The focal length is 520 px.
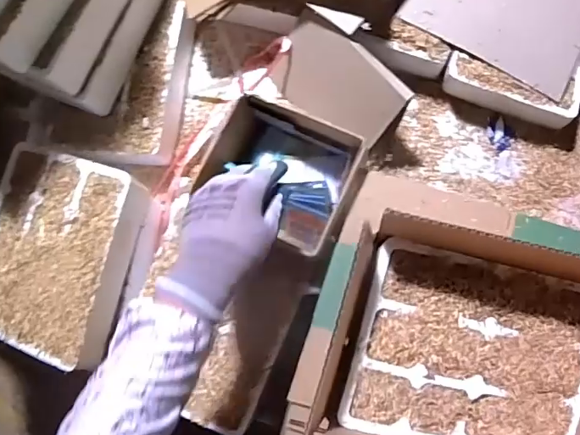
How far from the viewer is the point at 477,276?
1.540 ft

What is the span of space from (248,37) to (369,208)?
0.338 m

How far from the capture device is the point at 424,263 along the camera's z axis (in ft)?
1.556

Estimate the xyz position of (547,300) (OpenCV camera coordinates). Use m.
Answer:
(0.251, 0.086, 0.465)

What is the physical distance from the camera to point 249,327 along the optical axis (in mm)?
597

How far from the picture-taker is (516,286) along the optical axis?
466 mm

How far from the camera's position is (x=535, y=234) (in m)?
0.563

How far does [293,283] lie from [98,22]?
392 mm

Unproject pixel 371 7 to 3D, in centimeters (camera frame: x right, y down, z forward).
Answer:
(9.6, -25.3, 58.8)

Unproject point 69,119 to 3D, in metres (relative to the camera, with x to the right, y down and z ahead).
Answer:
(-0.312, -0.130, 0.678)

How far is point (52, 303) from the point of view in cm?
55.6

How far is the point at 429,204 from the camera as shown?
0.581 m

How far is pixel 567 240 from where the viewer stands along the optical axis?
0.555 meters

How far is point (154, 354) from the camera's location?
374 millimetres
